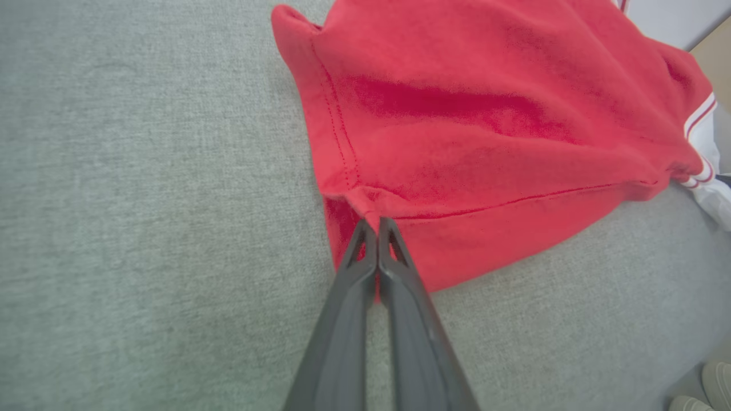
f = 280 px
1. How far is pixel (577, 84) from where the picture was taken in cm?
Approximately 16.7 cm
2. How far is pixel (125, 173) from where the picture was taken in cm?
Approximately 10.5 cm
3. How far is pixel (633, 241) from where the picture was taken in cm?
Approximately 16.7 cm
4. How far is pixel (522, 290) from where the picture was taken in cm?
Approximately 13.3 cm
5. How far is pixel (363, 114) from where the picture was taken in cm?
Approximately 13.6 cm
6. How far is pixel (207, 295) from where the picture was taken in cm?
Approximately 9.8 cm
